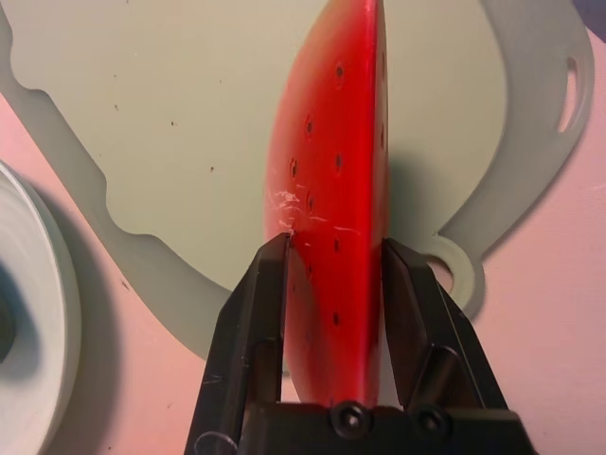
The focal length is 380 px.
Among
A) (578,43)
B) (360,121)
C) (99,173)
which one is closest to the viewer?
(360,121)

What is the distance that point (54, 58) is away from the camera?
8.05 inches

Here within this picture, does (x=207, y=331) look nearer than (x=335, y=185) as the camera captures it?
No

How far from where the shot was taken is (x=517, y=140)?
0.147 m

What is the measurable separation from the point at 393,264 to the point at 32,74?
22.6 cm

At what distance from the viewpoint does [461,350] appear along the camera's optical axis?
0.251 feet

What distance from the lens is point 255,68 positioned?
17.5cm

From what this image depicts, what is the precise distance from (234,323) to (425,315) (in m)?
0.043

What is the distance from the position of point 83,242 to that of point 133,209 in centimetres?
3.5

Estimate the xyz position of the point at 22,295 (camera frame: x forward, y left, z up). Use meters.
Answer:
(0.202, 0.152, -0.036)

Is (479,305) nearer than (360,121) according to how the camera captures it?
No

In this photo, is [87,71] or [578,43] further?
[87,71]

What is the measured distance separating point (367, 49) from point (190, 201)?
122 millimetres

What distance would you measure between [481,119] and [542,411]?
0.117m

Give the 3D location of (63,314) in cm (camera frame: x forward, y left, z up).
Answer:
(16.7, 10.7, -3.8)

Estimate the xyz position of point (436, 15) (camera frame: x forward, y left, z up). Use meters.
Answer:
(0.155, -0.057, 0.089)

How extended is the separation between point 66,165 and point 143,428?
14.3 cm

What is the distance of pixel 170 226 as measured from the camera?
0.604 ft

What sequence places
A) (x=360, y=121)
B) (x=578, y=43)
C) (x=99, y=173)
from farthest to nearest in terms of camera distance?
(x=99, y=173) > (x=578, y=43) > (x=360, y=121)

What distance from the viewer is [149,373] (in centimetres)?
18.6

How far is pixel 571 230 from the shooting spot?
0.143 metres

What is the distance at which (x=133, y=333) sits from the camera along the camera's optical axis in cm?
18.9

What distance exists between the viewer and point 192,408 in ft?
0.590
